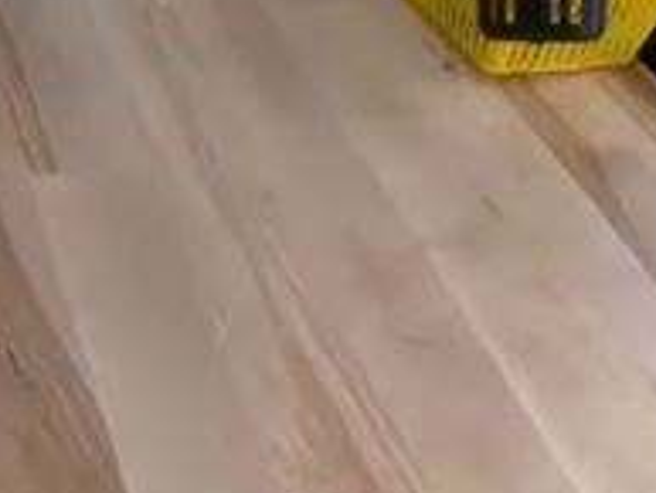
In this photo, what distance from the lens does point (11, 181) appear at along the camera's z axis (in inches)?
16.78

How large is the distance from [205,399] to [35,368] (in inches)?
2.11

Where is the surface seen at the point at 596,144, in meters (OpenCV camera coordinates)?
(0.125, -0.047, 0.507)

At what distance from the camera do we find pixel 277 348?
37.6 cm

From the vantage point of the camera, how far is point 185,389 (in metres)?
0.355

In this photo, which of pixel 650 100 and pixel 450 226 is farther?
pixel 650 100

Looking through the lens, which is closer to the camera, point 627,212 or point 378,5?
point 627,212

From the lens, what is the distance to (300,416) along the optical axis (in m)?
0.353

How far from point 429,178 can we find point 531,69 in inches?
4.36

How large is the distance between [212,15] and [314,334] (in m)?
0.221

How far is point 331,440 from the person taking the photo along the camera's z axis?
1.133 ft

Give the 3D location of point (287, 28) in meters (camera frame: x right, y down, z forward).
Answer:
(-0.018, -0.103, 0.547)

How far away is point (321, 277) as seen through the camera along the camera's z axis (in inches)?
16.05

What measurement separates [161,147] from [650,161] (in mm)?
218

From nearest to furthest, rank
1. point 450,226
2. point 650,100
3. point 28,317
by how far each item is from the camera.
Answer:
point 28,317, point 450,226, point 650,100

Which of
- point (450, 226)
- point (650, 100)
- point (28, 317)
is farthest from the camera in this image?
point (650, 100)

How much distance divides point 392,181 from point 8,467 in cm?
20.3

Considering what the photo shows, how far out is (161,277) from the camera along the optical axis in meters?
0.396

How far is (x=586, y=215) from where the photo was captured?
461 millimetres

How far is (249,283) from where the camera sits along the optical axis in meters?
0.399

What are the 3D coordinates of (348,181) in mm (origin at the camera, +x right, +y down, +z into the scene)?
(10, -25, 456)

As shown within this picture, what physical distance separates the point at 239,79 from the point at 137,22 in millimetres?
62
